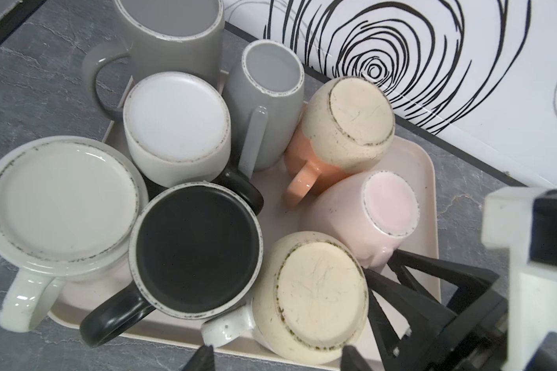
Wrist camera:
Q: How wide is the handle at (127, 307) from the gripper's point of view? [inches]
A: 0.8 in
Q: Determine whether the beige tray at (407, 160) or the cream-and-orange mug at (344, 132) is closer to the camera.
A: The cream-and-orange mug
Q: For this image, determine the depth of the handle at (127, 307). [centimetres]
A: 15.5 cm
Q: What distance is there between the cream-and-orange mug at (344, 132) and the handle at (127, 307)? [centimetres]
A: 19.8 cm
